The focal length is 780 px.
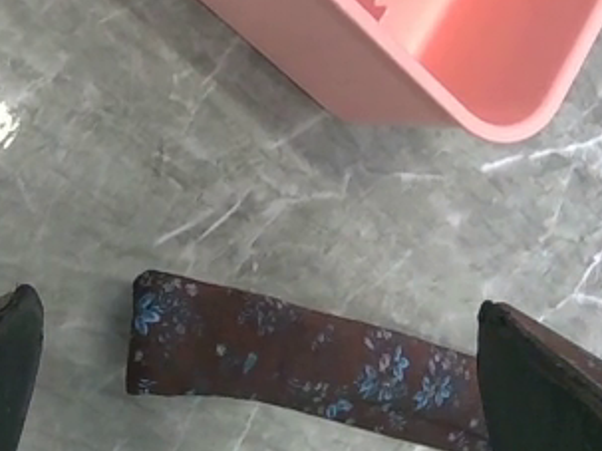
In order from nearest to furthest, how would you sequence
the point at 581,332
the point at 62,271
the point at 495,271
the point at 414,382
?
the point at 62,271 → the point at 414,382 → the point at 495,271 → the point at 581,332

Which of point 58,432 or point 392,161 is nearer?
point 58,432

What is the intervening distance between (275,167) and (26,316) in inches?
6.28

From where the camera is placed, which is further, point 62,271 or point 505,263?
point 505,263

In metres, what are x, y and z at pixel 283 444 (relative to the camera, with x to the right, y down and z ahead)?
(-0.007, 0.084, 0.299)

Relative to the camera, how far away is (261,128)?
28.7 centimetres

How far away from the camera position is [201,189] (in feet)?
0.908

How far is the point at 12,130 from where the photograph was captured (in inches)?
9.63

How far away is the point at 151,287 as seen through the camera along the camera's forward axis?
26.1 cm

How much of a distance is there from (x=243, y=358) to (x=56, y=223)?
3.16 inches

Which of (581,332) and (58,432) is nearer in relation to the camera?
(58,432)

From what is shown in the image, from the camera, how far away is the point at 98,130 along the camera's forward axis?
0.846 ft

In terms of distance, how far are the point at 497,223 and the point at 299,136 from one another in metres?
0.107

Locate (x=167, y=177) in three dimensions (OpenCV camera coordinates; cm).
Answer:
(-4.6, -1.7, 27.1)

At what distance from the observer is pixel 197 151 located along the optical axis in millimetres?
276

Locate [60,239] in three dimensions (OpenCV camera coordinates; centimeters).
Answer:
(-7.9, 0.5, 25.4)

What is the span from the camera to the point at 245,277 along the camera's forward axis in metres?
0.287

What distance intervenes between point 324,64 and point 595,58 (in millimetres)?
181

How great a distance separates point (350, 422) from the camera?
0.310m

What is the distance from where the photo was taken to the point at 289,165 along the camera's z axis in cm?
29.3

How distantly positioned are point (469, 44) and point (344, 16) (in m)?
0.095

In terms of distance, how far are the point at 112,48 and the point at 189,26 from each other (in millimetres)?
29

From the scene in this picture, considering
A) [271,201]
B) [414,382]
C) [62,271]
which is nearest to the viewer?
[62,271]
